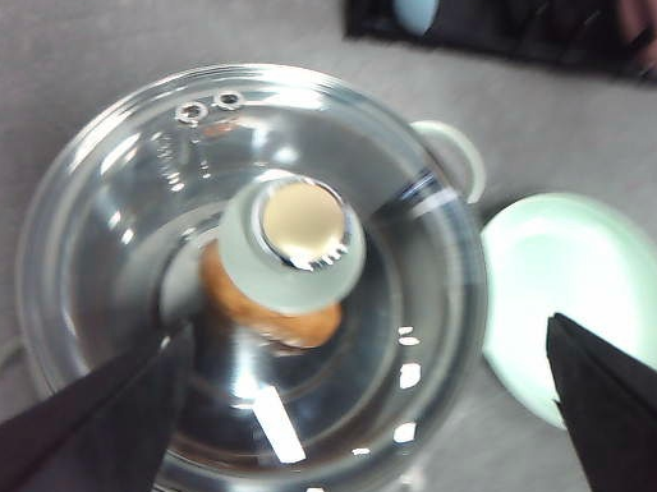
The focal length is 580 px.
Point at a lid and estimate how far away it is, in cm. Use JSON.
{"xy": [405, 343], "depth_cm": 39.9}
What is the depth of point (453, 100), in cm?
57.9
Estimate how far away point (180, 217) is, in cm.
39.1
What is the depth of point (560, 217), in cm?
54.9
